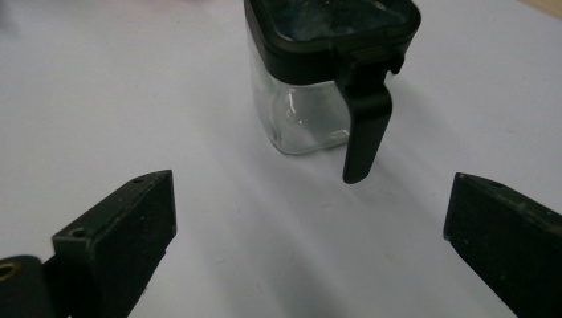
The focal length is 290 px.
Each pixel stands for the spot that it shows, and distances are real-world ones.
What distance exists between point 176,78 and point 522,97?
27.0 centimetres

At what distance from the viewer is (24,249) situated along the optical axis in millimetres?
162

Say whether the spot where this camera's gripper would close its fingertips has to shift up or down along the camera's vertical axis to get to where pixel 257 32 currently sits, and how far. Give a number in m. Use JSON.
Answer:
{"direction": "up", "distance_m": 0.063}

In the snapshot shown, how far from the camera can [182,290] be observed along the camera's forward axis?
0.15 m

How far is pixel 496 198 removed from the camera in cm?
7.3

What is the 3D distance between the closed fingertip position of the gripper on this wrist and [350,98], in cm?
3.7

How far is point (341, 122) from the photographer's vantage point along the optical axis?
20.8 cm

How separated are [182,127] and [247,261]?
0.10m

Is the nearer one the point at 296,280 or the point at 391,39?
the point at 391,39

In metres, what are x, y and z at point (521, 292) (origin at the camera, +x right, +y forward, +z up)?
(0.056, 0.067, -0.031)

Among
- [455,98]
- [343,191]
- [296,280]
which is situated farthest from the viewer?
[455,98]

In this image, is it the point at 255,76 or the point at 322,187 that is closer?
the point at 322,187

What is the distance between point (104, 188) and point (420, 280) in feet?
0.64

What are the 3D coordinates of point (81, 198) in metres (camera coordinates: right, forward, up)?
(-0.123, 0.177, -0.024)

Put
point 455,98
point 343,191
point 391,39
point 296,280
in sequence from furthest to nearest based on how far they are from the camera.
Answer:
point 455,98, point 343,191, point 296,280, point 391,39

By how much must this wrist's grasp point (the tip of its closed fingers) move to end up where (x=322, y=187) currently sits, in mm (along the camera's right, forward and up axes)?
(18, 70, -12)

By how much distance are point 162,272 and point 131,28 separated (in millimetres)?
217

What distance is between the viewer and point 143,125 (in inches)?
8.06

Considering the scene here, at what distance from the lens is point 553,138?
0.20 metres

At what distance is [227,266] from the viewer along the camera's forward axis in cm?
16.0

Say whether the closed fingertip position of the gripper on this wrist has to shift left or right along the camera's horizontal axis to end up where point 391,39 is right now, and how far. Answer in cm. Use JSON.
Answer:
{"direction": "right", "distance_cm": 3.6}

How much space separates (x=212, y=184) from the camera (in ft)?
0.60

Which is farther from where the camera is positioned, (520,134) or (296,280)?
(520,134)

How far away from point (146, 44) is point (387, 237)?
0.24m

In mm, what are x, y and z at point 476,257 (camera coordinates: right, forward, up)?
(54, 79, -27)

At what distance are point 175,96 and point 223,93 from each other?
36mm

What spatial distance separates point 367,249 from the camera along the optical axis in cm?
16.3
